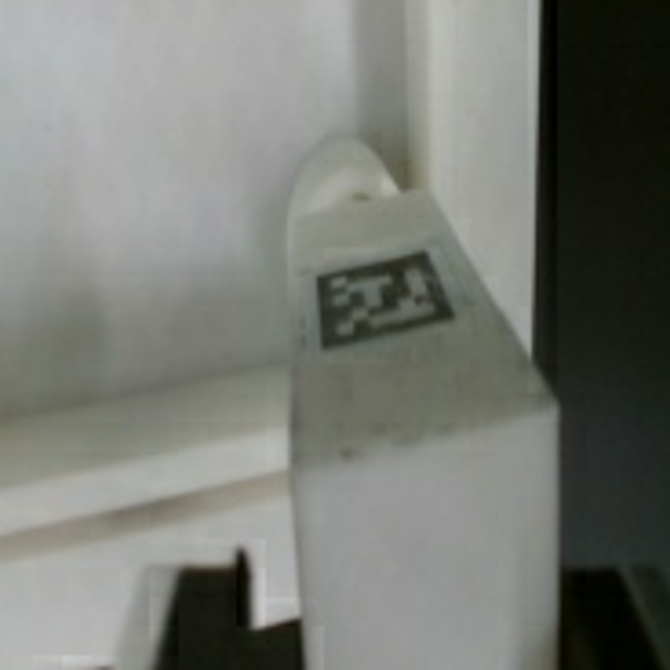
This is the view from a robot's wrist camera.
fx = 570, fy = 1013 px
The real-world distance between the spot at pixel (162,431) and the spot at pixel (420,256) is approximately 3.2 in.
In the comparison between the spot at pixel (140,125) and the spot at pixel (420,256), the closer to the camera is the spot at pixel (420,256).
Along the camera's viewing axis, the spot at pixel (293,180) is 6.3 in out.
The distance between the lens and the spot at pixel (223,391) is 6.3 in.
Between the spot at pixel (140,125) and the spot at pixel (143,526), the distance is 2.3 in.
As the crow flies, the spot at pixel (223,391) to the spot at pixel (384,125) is 2.4 in.
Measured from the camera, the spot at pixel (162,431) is 5.9 in away.
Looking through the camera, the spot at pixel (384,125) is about 6.3 in away.
